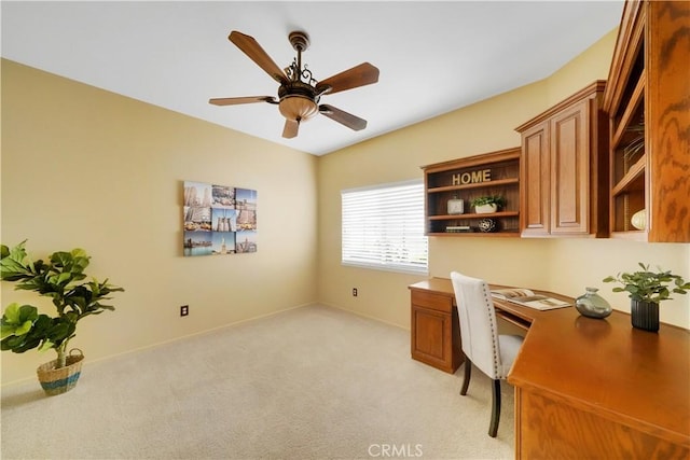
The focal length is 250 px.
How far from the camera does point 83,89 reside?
7.70ft

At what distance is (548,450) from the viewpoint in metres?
0.83

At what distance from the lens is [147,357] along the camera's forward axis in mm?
2543

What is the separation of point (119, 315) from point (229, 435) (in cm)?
191

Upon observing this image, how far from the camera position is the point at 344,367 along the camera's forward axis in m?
2.37

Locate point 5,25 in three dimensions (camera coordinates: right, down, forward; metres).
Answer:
(-2.36, -1.42, 1.70)

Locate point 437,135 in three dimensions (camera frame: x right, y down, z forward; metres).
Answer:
(1.14, -1.18, 3.04)

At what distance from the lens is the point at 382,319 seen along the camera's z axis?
11.7ft

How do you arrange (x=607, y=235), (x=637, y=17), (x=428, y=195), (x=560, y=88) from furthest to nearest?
(x=428, y=195)
(x=560, y=88)
(x=607, y=235)
(x=637, y=17)

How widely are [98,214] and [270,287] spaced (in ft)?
7.07

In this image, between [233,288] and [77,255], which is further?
[233,288]

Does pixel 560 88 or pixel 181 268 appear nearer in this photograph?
pixel 560 88

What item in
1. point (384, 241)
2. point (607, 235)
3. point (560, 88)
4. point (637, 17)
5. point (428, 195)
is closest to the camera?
point (637, 17)

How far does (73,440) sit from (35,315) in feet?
3.09

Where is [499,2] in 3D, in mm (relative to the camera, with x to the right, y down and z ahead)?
(972, -1429, 1540)

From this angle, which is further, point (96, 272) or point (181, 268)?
point (181, 268)

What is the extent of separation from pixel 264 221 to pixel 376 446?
3.05m

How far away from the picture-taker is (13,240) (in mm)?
2055

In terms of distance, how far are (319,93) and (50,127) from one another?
2.51m

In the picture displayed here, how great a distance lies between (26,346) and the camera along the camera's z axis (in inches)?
69.6

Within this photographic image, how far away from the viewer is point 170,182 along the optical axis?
288 centimetres

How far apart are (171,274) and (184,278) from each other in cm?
15

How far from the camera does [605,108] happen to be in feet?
5.06
